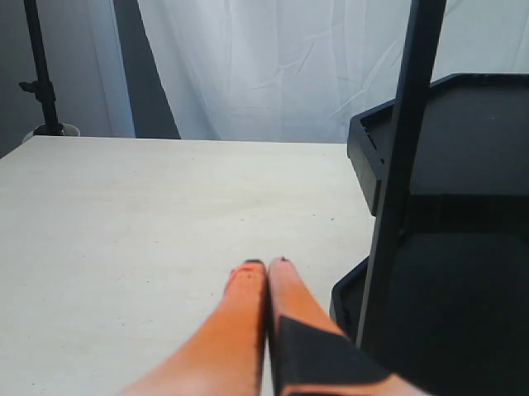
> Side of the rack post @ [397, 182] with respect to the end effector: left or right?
right
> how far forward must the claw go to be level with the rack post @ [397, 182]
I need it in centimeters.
7.5
